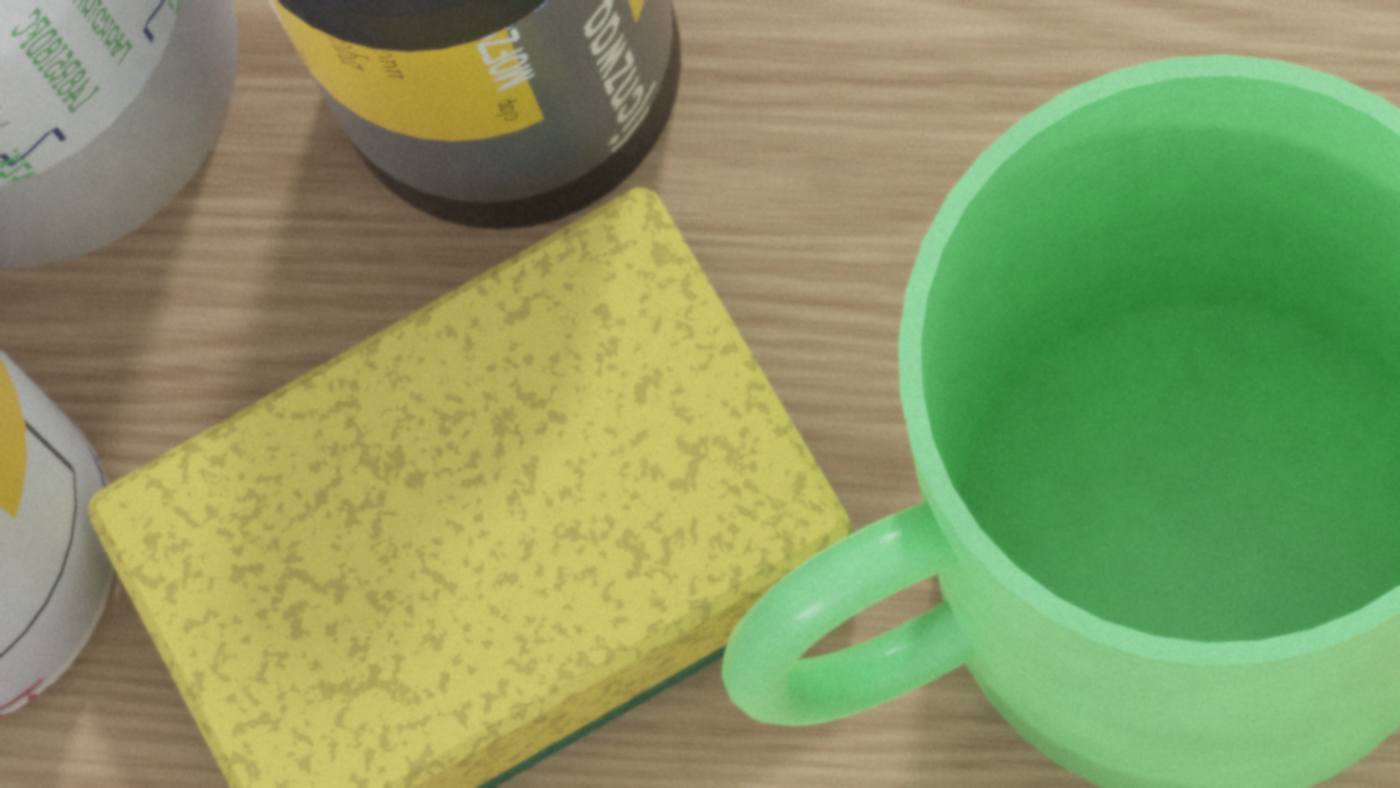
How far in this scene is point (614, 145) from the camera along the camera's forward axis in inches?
25.12

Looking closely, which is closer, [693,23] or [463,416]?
[463,416]

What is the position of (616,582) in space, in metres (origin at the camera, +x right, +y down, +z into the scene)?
(-0.013, 0.030, 0.603)

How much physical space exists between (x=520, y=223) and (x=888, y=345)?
0.066 m

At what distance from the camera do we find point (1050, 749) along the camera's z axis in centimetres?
61.1

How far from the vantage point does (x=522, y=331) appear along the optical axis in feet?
2.021

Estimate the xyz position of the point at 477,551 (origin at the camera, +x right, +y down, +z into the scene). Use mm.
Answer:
(-35, 25, 607)

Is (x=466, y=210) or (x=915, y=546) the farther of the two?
(x=466, y=210)

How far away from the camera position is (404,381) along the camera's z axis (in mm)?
616

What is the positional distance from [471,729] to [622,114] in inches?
4.17

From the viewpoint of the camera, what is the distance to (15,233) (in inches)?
25.39

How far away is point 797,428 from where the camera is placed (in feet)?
2.097

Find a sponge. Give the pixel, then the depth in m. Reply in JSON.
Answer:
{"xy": [475, 523], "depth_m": 0.608}

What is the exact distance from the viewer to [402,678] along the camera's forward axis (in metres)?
0.603

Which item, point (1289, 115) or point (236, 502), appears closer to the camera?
point (1289, 115)

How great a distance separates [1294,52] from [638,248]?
0.391 ft

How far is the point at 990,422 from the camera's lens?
2.073 feet

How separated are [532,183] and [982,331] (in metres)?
0.089
